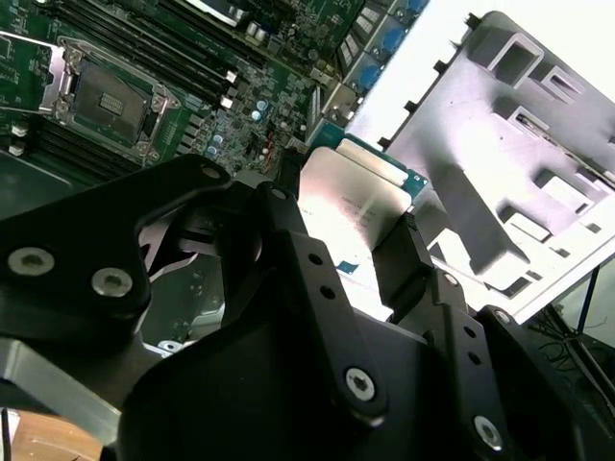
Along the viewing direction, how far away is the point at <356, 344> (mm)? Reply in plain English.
The distance from the camera to the point at <356, 344> is 72 millimetres.

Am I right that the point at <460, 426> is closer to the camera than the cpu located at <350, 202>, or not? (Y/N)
Y

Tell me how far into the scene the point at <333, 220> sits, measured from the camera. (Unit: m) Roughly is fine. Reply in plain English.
Along the camera's viewing axis, the point at <333, 220> is 0.15 metres out.

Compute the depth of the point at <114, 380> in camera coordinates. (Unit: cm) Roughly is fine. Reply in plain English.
The point at <114, 380> has a depth from the camera of 6 centimetres.

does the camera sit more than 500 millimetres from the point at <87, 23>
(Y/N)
N

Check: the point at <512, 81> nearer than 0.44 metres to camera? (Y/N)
Y

